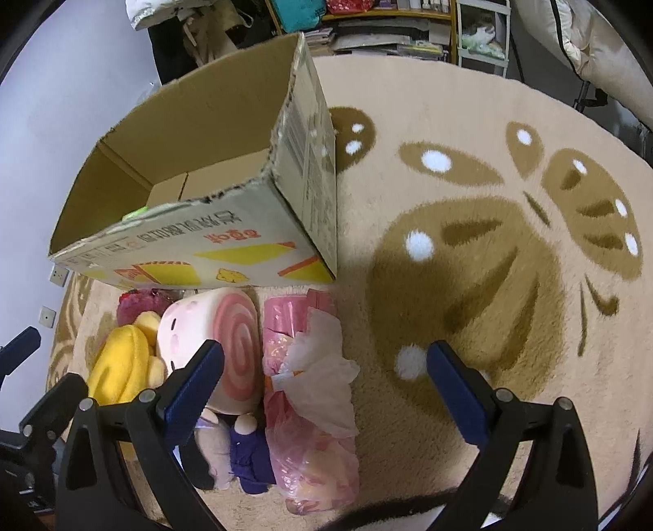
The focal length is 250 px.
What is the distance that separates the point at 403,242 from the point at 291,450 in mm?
147

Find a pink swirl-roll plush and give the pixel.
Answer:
(220, 339)

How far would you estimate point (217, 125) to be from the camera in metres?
0.188

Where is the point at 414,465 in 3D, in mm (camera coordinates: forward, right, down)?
(113, 54, 118)

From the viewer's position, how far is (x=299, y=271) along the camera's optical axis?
146mm

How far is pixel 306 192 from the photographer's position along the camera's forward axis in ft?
0.335

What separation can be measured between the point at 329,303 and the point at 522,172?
0.205m

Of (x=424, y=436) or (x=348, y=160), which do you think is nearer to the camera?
(x=424, y=436)

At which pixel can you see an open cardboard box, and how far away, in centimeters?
[196, 253], 11.7 centimeters

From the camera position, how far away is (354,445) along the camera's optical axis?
0.122m

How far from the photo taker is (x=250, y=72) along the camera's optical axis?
0.140m

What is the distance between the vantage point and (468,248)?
154mm

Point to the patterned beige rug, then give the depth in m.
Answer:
(469, 253), 0.153 m

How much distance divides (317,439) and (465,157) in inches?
9.33

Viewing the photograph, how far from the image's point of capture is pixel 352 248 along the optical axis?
0.570 feet

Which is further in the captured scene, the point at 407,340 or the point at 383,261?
the point at 383,261

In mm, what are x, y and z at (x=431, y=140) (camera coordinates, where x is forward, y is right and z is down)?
(195, 97, -120)

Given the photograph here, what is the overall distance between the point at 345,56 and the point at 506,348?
1.580ft

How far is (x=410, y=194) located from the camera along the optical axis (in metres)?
0.179

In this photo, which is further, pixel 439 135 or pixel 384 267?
pixel 439 135
